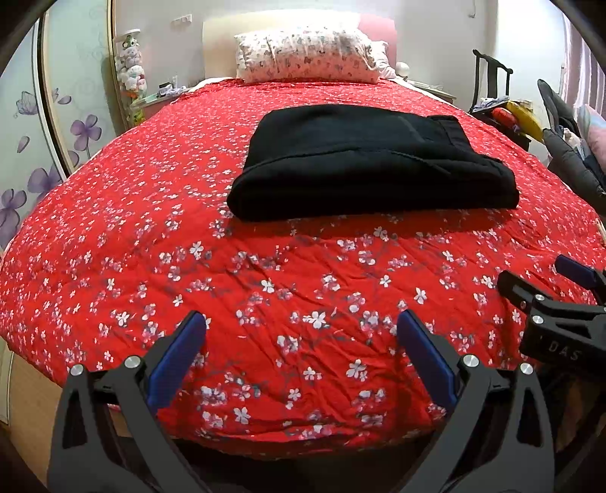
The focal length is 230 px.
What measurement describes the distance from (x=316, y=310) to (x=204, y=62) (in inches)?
75.06

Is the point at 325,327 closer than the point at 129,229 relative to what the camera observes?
Yes

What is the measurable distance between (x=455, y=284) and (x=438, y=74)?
2316 millimetres

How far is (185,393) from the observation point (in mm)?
88

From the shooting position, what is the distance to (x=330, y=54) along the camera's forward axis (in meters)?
0.808

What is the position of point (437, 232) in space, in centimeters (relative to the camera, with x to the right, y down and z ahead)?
(10.4, -1.1, 15.7)

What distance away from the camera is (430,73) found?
1.387 metres

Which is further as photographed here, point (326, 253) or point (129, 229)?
point (129, 229)

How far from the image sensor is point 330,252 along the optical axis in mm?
144

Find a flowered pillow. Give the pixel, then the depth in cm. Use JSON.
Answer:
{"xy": [307, 51], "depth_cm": 79.5}

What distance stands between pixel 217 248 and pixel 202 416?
10.6cm

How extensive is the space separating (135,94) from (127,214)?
6.332 feet

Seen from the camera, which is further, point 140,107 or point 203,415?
point 140,107

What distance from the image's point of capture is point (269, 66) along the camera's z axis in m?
0.840

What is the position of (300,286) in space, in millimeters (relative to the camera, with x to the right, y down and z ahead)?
(-1, 22, 128)

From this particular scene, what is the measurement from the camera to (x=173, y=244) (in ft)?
0.513

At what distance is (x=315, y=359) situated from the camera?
0.329 feet

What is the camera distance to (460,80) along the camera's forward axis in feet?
4.496

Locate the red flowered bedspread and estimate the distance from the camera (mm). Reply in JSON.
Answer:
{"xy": [265, 288], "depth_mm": 128}
